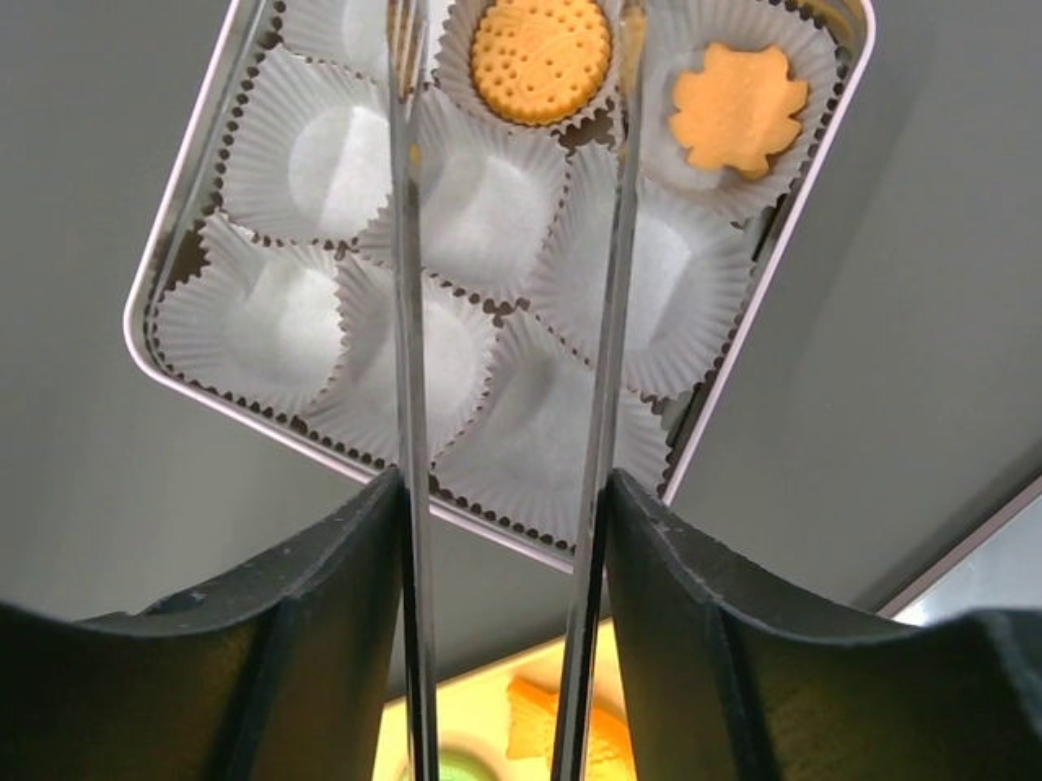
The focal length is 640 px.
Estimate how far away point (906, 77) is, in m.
0.219
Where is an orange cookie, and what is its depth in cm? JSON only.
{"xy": [541, 52], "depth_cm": 21.9}
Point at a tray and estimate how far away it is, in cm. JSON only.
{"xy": [171, 259], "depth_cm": 21.1}
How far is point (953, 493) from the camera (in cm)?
22.3
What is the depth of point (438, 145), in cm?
22.3
